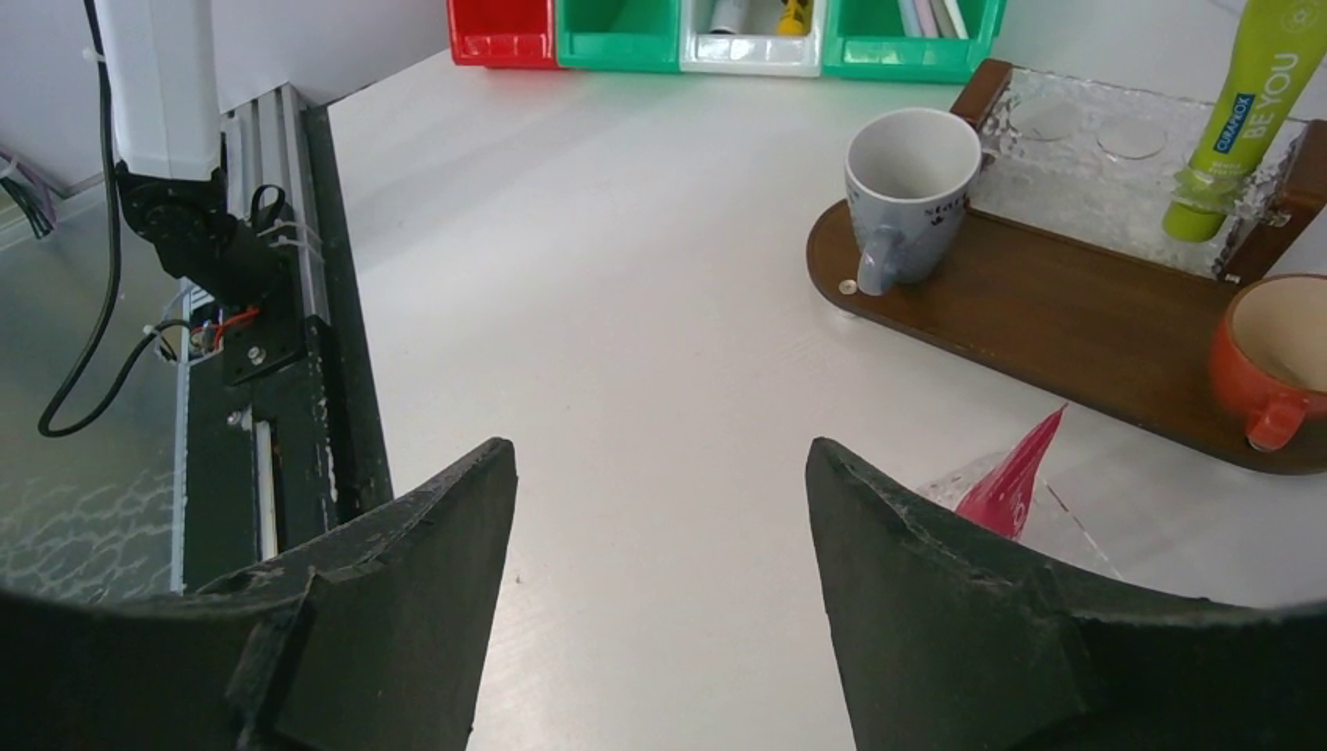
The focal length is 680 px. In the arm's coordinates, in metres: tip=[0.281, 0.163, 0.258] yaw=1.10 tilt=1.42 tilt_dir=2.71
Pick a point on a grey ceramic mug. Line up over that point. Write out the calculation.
Grey ceramic mug: at (914, 152)
Going straight down, the gripper lands at: (783, 635)
Gap right in the image: about 0.105 m
Gap up in the image: about 0.239 m
Image right, in the arm's axes = (cos(yaw), sin(yaw)) = (cos(1.10), sin(1.10)) = (0.454, 0.891)
Image up, in the arm's axes = (-sin(yaw), cos(yaw)) = (-0.891, 0.454)
Move = gap right * image right + gap up * image up = 0.105 * (0.454, 0.891) + 0.239 * (-0.891, 0.454) = (-0.165, 0.202) m
Target = tip + move = (0.281, 0.163) + (-0.165, 0.202) = (0.116, 0.365) m
Distance to move = sqrt((-0.165)^2 + 0.202^2) = 0.261 m
Already lined up (within 0.02 m)? 0.261 >= 0.02, so no
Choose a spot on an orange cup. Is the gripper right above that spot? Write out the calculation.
Orange cup: at (1269, 344)
Going straight down, the gripper lands at: (783, 635)
Gap right in the image: about 0.241 m
Gap up in the image: about 0.106 m
Image right, in the arm's axes = (cos(yaw), sin(yaw)) = (cos(1.10), sin(1.10)) = (0.454, 0.891)
Image up, in the arm's axes = (-sin(yaw), cos(yaw)) = (-0.891, 0.454)
Move = gap right * image right + gap up * image up = 0.241 * (0.454, 0.891) + 0.106 * (-0.891, 0.454) = (0.015, 0.263) m
Target = tip + move = (0.281, 0.163) + (0.015, 0.263) = (0.296, 0.426) m
Distance to move = sqrt(0.015^2 + 0.263^2) = 0.263 m
Lined up (within 0.02 m)? 0.263 >= 0.02, so no
